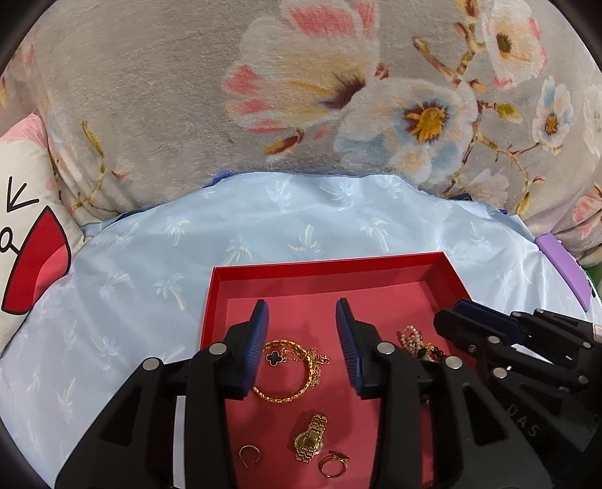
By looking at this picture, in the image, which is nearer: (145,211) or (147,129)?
(147,129)

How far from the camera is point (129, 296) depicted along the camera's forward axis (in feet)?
0.690

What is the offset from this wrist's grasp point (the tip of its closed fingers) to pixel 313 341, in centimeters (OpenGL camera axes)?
(1.1, -5.5, -7.0)

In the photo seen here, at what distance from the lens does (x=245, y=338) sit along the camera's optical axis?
8.6 centimetres

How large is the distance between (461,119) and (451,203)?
0.138 m

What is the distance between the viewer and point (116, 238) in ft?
0.867

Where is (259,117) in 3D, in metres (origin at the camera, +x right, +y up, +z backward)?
(-0.050, 0.153, -0.247)

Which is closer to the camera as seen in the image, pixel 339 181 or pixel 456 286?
pixel 456 286

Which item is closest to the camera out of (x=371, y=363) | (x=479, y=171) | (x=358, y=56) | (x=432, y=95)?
(x=371, y=363)

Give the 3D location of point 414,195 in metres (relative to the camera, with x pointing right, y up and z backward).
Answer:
(0.162, 0.070, -0.298)

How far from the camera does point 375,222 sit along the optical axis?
0.287 metres

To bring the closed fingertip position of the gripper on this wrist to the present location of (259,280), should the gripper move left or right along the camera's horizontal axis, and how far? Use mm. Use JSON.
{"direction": "left", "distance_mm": 40}

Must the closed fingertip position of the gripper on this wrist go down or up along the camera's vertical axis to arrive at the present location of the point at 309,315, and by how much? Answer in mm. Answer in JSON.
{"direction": "down", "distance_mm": 35}

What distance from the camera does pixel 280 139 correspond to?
0.275 m

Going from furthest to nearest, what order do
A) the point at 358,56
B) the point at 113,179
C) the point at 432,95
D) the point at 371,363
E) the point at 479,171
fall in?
the point at 479,171 → the point at 113,179 → the point at 432,95 → the point at 358,56 → the point at 371,363

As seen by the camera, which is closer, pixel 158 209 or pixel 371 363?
pixel 371 363

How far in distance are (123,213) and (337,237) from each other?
0.353 m

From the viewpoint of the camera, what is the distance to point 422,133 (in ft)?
0.855

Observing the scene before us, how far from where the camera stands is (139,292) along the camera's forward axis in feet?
0.710

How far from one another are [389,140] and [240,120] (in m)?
0.197

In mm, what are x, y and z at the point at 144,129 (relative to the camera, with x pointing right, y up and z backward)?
(-208, 153, -227)

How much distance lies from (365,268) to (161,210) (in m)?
0.298

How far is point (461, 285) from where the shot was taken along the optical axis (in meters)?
0.190

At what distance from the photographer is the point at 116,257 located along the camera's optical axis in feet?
0.796

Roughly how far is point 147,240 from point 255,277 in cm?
18.1

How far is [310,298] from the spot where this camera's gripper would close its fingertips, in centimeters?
10.6

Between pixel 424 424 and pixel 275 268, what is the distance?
8.01 inches
